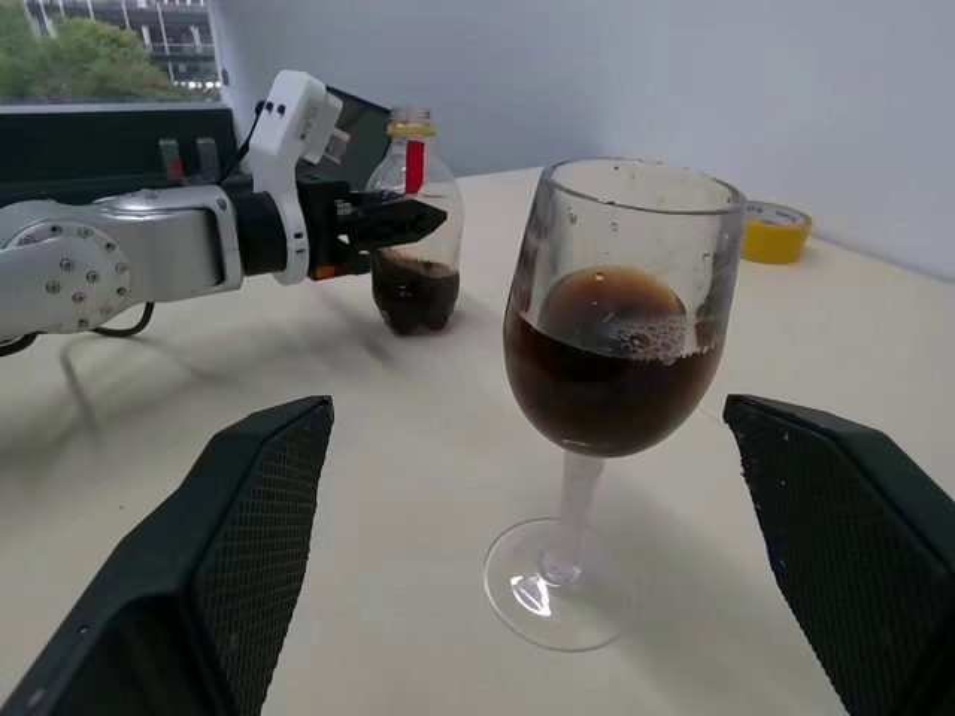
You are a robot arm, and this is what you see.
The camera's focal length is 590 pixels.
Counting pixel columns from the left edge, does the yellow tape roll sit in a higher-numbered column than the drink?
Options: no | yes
yes
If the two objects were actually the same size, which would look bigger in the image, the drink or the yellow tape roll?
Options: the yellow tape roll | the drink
the drink
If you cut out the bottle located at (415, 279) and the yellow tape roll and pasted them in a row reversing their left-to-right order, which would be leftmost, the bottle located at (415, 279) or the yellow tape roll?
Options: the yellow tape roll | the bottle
the yellow tape roll
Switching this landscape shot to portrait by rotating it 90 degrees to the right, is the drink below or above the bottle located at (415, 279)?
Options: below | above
below
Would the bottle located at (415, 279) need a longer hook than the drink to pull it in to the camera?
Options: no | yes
yes
